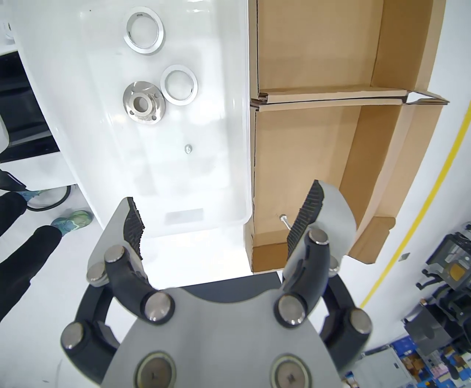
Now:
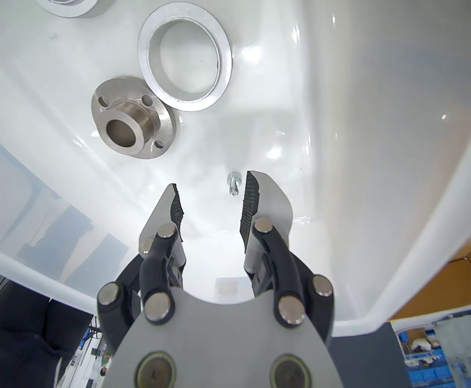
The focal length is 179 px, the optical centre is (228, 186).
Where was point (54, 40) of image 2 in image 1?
[118, 55]
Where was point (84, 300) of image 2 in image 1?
[91, 183]
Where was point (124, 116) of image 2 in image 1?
[146, 96]
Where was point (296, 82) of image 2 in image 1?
[222, 106]
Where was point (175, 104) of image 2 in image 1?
[170, 99]
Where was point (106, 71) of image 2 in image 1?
[139, 77]
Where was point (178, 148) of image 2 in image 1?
[161, 124]
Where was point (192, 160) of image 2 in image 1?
[167, 133]
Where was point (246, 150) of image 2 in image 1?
[197, 133]
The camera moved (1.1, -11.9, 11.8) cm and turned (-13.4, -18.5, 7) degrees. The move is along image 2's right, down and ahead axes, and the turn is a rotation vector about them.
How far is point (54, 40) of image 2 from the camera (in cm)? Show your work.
Match in image 1: (118, 55)
Lens distortion: too large to triangulate
Depth ≈ 9.6 cm
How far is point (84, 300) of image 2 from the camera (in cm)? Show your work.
Match in image 1: (91, 183)
Lens distortion: too large to triangulate
Depth ≈ 11.8 cm
